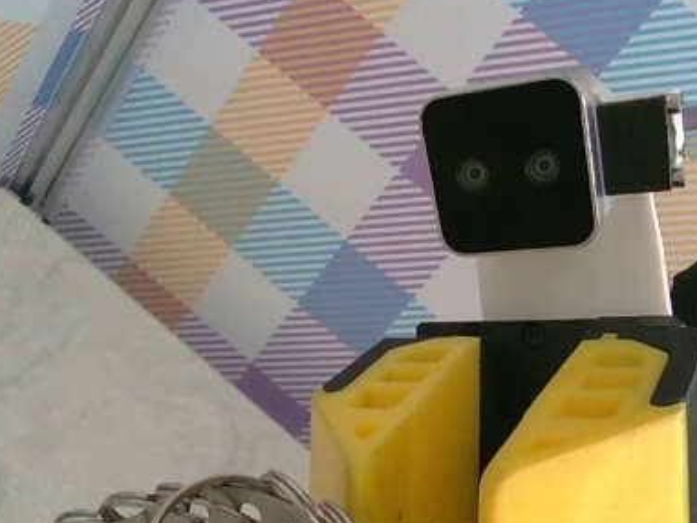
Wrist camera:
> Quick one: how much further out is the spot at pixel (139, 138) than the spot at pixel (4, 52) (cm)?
12 cm
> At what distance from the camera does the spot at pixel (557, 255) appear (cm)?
18 cm
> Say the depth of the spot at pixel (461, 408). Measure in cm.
15 cm
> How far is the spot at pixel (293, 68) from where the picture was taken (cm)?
70 cm
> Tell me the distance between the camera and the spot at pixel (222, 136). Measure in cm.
74 cm
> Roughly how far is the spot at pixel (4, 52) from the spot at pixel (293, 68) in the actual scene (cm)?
24 cm
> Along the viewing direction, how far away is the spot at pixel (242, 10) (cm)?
70 cm
